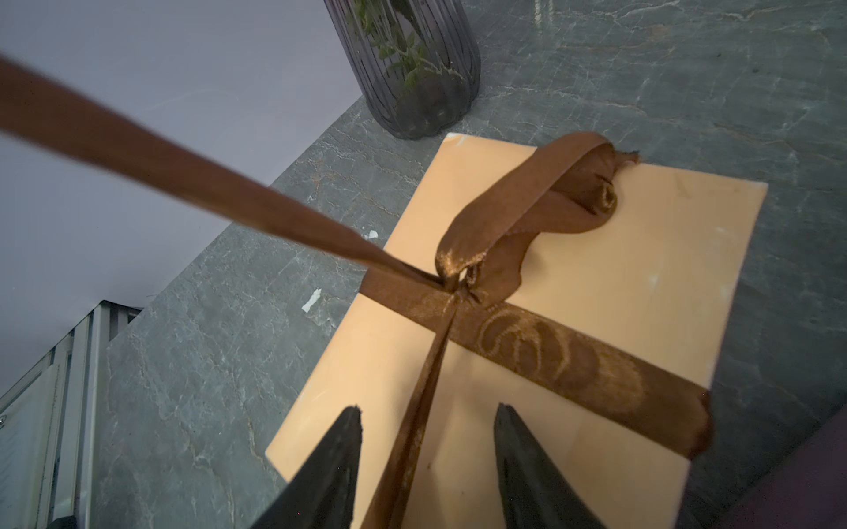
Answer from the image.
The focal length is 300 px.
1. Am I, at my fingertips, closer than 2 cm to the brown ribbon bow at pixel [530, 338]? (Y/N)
N
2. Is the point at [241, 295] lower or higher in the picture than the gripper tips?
higher
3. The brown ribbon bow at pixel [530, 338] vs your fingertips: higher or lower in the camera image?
higher
